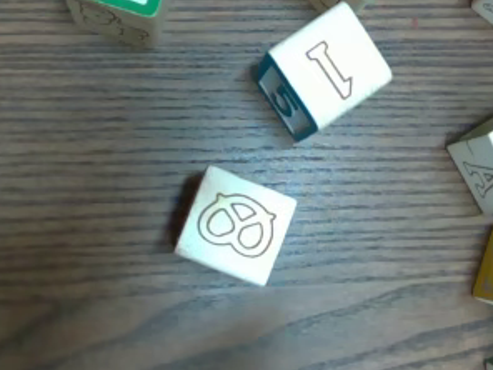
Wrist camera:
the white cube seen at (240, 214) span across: 3.0cm.
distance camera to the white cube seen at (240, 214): 16.4cm.
